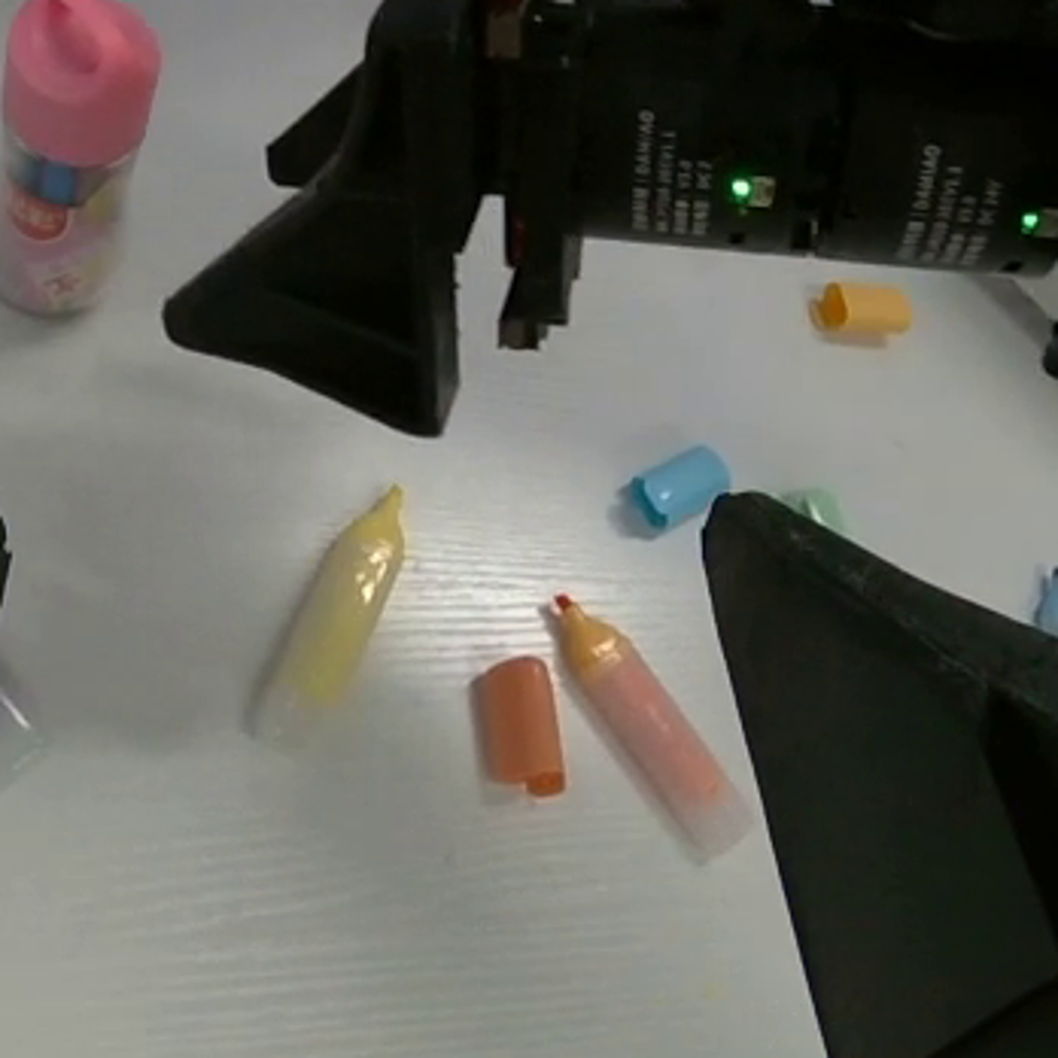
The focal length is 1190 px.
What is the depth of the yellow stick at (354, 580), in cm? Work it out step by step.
True span ≈ 9.6 cm
Edges: (280, 743), (396, 488)
Apparent span = sqrt((396 - 280)^2 + (743 - 488)^2) = 280 px
Depth = focal length * true span / apparent span = 1190 * 9.6 / 280 = 40.8 cm
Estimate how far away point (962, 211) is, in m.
0.24
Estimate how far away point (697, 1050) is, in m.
0.38
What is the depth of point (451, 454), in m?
0.45
